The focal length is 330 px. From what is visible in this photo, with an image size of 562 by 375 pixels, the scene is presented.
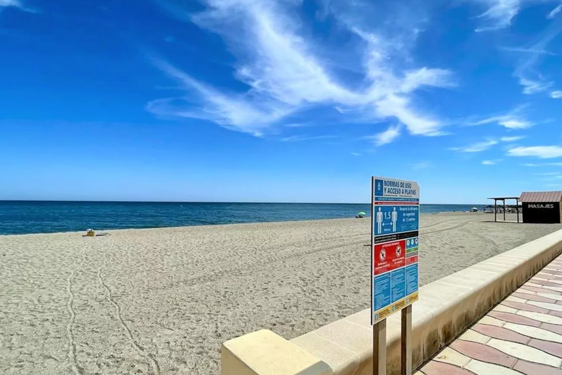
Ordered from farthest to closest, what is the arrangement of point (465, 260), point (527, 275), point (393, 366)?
point (465, 260) > point (527, 275) > point (393, 366)

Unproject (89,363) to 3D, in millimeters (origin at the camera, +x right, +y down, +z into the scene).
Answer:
(-2052, 1892, 3570)

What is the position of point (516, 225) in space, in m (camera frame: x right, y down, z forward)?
(15.20, 2.51, 20.37)

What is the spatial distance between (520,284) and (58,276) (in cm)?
942

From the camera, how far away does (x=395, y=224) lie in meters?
1.83

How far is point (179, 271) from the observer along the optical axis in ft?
26.6

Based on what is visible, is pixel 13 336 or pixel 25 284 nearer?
pixel 13 336

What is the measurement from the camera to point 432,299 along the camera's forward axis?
9.91 feet

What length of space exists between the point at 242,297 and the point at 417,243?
173 inches

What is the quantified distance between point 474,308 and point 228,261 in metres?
7.01

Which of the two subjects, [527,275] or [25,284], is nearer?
[527,275]

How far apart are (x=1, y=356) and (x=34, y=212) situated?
2654 inches

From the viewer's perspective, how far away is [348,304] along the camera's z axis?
5.27 m

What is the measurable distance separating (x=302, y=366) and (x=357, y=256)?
884 cm

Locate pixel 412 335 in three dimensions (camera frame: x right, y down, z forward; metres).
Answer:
(0.99, 1.12, 2.41)

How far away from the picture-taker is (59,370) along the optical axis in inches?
136

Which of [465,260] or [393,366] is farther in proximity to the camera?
[465,260]

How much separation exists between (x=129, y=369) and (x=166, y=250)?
868 cm

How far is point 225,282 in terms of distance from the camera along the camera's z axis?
6974 millimetres

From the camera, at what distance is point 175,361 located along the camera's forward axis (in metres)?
3.51

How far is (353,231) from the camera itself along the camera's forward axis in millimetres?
18595

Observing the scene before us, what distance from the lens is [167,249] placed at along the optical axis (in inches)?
474

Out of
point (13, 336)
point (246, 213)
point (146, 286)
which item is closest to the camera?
point (13, 336)
